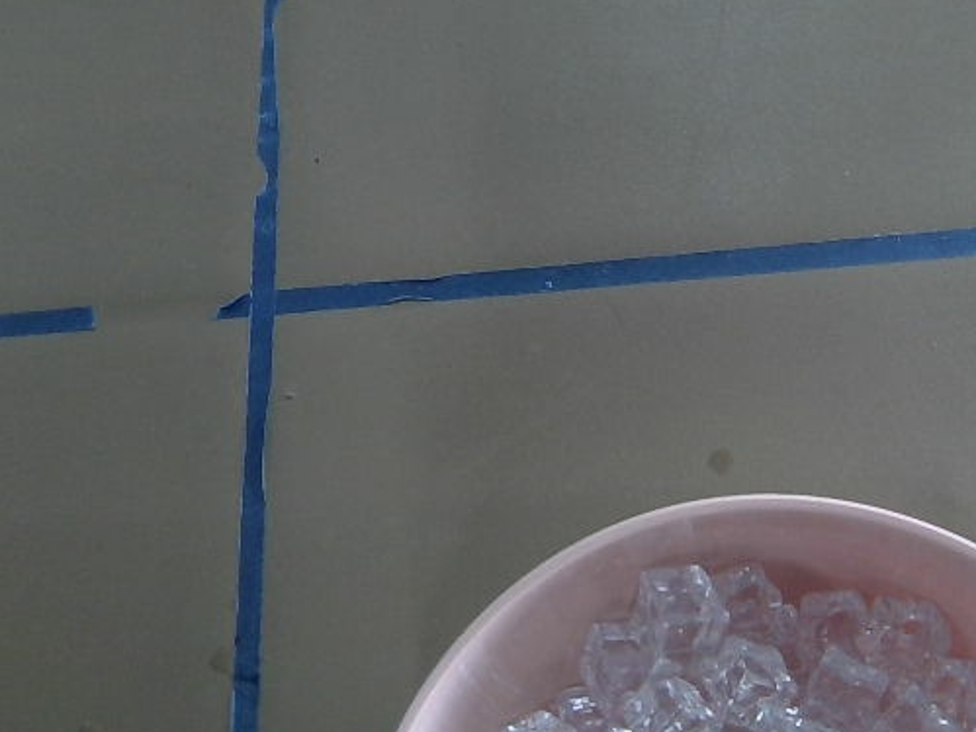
(1) Ignore everything else; how wide is the ice near 681,615? Tell me briefly.
Solution: 2.5 cm
